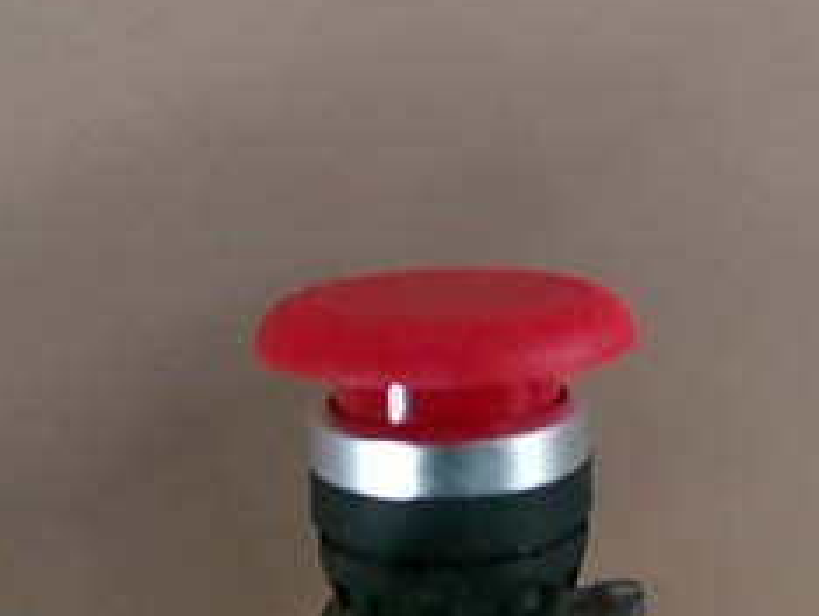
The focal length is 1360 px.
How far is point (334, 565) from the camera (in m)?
0.136
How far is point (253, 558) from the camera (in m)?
0.389
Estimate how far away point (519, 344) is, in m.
0.130
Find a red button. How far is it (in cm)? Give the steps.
Location: (432, 355)
Edge pixels: (264, 362), (632, 345)
Apparent size = √((632 − 264)² + (362 − 345)²) = 368 px
True size ≈ 3.6 cm
Depth = focal length × true size / apparent size = 1360 × 3.6 / 368 = 13.3 cm
